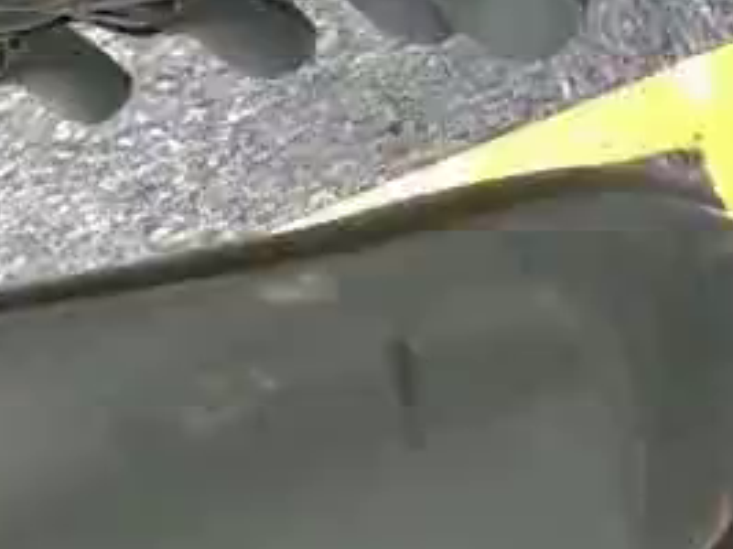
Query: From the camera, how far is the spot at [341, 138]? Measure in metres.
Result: Approximately 0.585 m
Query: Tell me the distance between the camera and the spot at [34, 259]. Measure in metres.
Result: Approximately 0.643 m
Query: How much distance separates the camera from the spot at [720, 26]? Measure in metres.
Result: Approximately 0.533 m
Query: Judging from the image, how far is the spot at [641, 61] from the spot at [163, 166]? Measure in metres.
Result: Approximately 0.239 m
